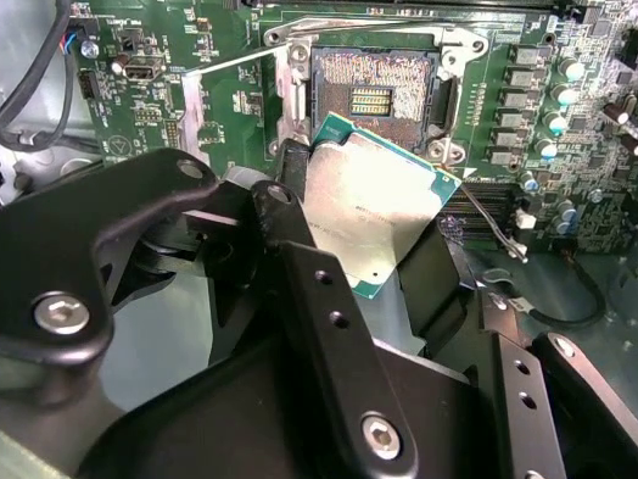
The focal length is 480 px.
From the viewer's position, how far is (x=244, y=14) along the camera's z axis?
8.46 inches

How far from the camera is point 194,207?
10.3 cm

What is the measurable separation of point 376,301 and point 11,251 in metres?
0.203

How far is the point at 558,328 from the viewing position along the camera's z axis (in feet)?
0.797

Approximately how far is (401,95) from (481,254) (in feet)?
0.367

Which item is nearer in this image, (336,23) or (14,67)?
(336,23)

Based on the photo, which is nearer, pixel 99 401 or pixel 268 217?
pixel 99 401

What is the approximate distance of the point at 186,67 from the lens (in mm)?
231

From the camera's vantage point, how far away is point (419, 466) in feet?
0.224

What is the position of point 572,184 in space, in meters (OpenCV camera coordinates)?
(0.140, -0.030, 0.259)

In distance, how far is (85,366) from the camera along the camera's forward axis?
6.3cm

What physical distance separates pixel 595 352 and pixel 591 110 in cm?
12.0

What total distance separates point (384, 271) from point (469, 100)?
4.74 inches

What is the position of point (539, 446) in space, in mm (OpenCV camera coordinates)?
(34, 32, 73)

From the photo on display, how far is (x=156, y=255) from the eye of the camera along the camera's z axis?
0.107 meters

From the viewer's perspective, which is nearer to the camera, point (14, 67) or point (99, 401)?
point (99, 401)

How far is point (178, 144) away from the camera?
0.256m

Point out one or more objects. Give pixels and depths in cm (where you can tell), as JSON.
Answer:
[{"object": "cpu", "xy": [375, 200], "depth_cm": 14.5}, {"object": "thin wire locking lever", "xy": [496, 227]}]
